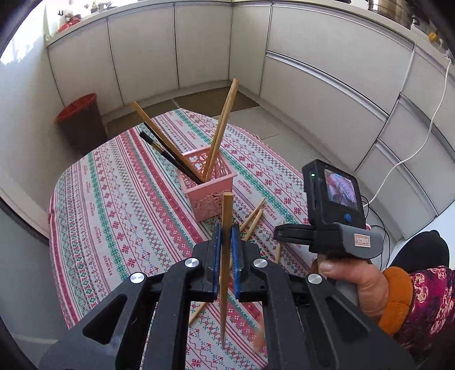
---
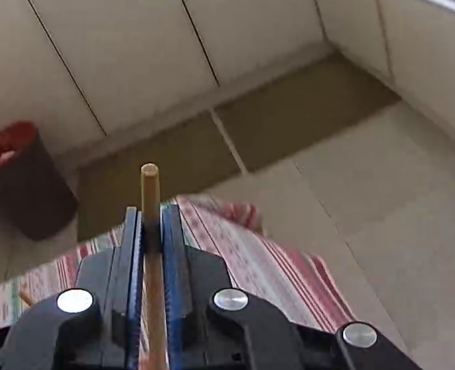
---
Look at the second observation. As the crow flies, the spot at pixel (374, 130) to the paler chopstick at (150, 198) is 1058 millimeters.
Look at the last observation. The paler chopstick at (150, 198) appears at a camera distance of 115 millimeters.
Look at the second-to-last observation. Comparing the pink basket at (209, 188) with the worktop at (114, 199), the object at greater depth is the worktop.
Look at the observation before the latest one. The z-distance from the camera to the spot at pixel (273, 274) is 70 millimeters.
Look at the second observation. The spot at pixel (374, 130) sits 1074 millimeters from the camera.
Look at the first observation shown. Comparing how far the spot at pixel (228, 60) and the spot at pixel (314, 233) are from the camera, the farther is the spot at pixel (228, 60).
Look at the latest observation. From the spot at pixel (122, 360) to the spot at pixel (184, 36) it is 1246 millimeters.
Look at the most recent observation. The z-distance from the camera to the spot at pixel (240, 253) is 592 millimeters.
